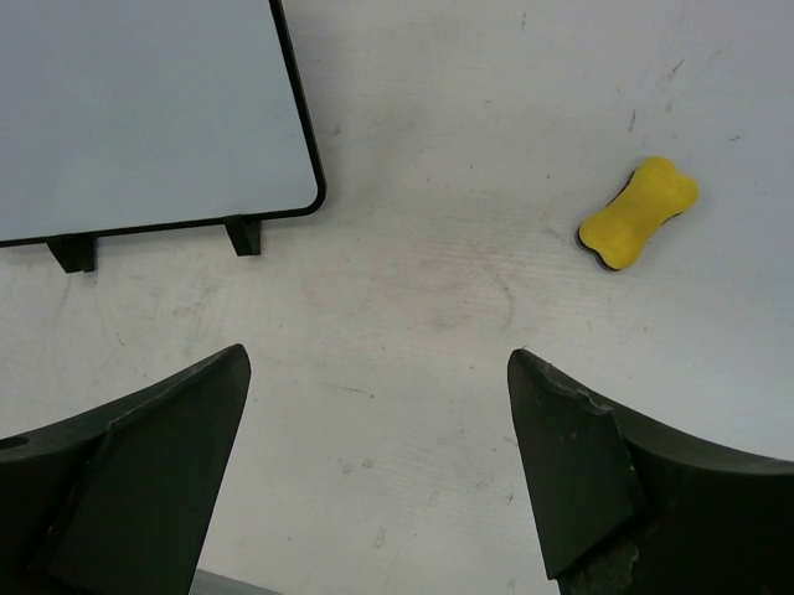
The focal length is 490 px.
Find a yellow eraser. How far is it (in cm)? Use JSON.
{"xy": [638, 213], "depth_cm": 30.3}
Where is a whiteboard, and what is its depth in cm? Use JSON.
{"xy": [137, 112], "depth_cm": 30.9}
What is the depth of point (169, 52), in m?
0.286
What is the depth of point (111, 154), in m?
0.327
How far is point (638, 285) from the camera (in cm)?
31.7
